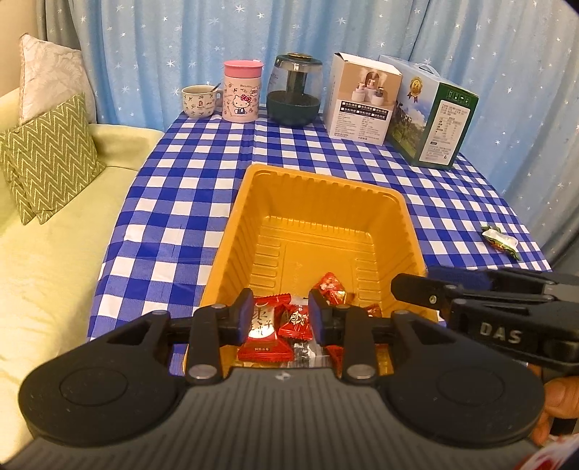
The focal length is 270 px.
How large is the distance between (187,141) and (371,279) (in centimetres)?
42.5

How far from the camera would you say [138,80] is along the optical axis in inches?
34.51

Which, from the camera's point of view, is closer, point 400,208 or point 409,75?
point 400,208

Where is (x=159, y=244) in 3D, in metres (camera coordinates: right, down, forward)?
(-0.156, 0.020, 0.319)

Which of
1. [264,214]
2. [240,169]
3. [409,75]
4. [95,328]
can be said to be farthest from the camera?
[409,75]

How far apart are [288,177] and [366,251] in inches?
5.67

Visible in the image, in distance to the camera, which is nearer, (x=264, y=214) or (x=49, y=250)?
(x=264, y=214)

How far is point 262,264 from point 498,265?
412 millimetres

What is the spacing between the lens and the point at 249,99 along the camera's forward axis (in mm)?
559

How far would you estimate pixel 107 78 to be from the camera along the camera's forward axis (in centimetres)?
85.3

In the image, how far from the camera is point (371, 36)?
57.2 cm

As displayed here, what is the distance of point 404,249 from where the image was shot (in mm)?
294

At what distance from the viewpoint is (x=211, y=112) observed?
0.589m

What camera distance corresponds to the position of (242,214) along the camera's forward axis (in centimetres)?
28.5

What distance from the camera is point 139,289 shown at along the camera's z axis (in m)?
0.272

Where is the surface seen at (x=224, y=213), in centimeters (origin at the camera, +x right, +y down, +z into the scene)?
(-8.0, -2.2, 37.0)

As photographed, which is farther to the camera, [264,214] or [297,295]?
[264,214]

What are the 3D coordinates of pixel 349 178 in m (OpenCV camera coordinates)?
(0.121, -0.090, 0.468)

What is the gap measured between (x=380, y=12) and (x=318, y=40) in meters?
0.239

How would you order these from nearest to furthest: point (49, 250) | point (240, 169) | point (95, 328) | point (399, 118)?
point (95, 328) → point (240, 169) → point (399, 118) → point (49, 250)

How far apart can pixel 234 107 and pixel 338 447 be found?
24.68 inches

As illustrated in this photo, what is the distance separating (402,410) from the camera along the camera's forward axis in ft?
0.142

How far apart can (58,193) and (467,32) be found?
153.3cm
